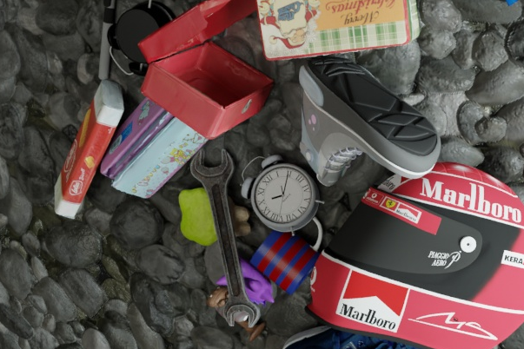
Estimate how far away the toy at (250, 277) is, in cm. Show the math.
Endpoints: (224, 276), (274, 301)
True size: about 8.4 cm
Size in the image = sqrt((274 - 224)^2 + (301 - 276)^2) = 56 px
Focal length: about 800 px
Distance from the camera = focal length * true size / size in the image = 800 * 8.4 / 56 = 120.0 cm
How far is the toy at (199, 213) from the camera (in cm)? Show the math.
Endpoints: (192, 188), (202, 246)
True size: about 8.8 cm
Size in the image = sqrt((202 - 192)^2 + (246 - 188)^2) = 59 px
Distance from the camera = focal length * true size / size in the image = 800 * 8.8 / 59 = 119.3 cm
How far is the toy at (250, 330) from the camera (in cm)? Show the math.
Endpoints: (211, 292), (260, 335)
True size: about 10.3 cm
Size in the image = sqrt((260 - 211)^2 + (335 - 292)^2) = 65 px
Distance from the camera = focal length * true size / size in the image = 800 * 10.3 / 65 = 126.8 cm
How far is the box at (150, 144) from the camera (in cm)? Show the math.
Endpoints: (177, 117), (122, 192)
True size: about 13.9 cm
Size in the image = sqrt((177 - 122)^2 + (192 - 117)^2) = 93 px
Distance from the camera = focal length * true size / size in the image = 800 * 13.9 / 93 = 119.6 cm
